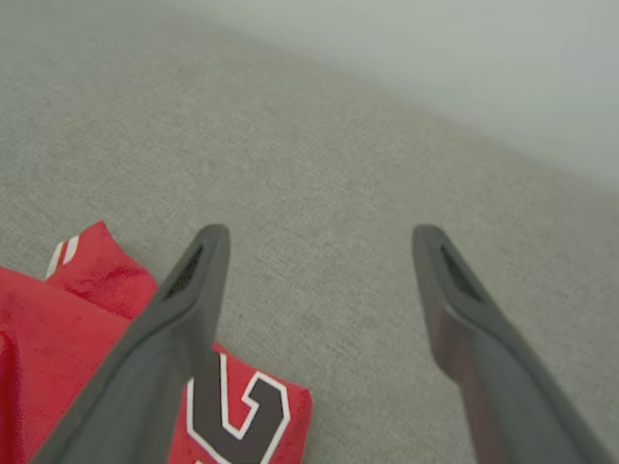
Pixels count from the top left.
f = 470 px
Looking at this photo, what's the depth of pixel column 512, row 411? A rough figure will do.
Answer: 68 mm
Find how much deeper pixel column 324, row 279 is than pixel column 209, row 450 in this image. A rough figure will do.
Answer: 99 mm
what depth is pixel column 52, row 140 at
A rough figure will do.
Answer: 357 mm
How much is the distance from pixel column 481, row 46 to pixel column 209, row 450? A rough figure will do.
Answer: 530 mm
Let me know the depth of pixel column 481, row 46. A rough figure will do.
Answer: 545 mm
